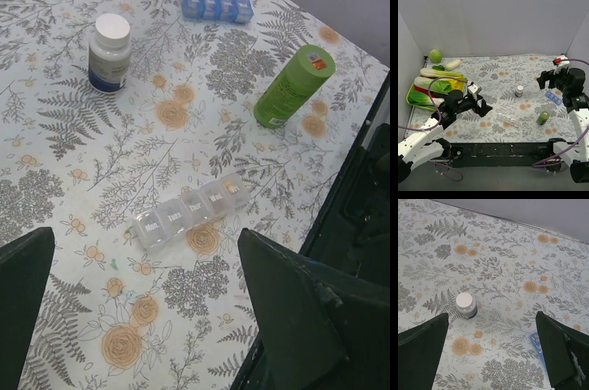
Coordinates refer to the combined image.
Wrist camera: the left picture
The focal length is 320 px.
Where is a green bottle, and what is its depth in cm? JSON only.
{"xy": [293, 85], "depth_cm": 38.1}
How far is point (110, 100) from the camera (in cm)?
41.8
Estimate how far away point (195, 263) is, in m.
0.358
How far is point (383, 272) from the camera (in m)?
0.402
